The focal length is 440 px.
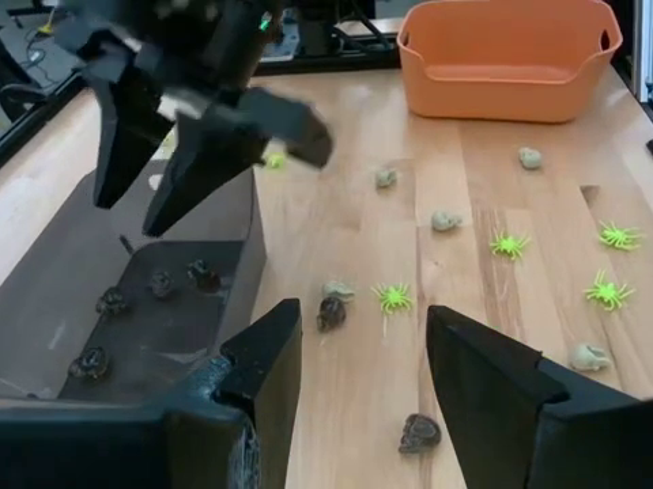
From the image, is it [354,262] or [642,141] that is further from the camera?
[642,141]

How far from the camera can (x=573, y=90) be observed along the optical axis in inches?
16.80

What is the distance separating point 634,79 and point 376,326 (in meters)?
0.42

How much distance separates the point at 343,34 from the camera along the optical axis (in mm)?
601

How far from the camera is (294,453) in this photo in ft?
0.84

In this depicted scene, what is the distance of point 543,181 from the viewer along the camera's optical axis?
1.314 ft

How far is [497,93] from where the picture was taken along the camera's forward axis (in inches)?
17.62

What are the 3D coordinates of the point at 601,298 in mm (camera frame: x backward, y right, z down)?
(-306, 191, 37)

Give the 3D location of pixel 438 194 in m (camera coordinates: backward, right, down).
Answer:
(-0.403, 0.102, -0.045)

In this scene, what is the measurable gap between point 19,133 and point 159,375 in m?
0.45

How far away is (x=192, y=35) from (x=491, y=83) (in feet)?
1.07

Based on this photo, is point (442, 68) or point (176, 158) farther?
point (442, 68)

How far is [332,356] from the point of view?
0.30 meters

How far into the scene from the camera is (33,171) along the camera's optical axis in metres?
0.51

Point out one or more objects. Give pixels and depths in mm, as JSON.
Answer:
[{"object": "grey tray", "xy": [17, 338], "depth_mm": 270}]

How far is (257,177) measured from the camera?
1.490ft

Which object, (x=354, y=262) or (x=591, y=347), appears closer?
(x=591, y=347)

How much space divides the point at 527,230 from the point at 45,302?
0.36 metres
